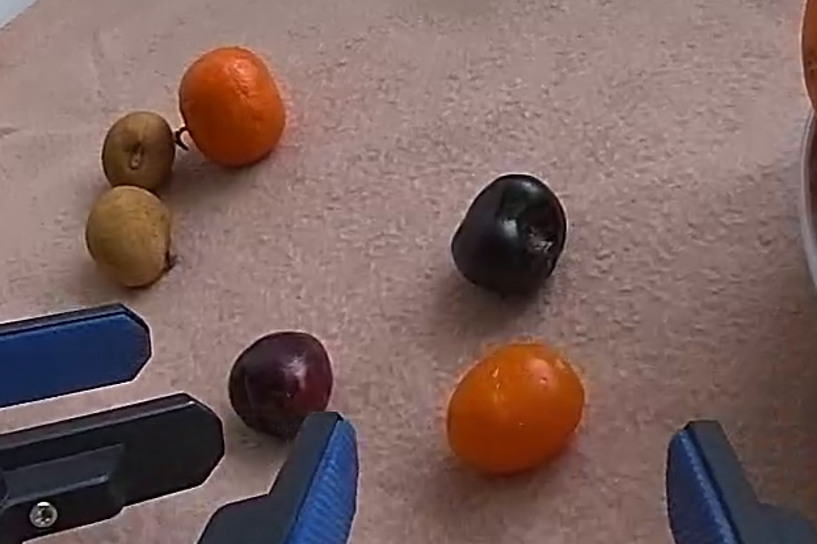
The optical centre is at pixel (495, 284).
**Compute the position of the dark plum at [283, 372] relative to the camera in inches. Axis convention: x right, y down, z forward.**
(-1.9, 1.2, 6.7)

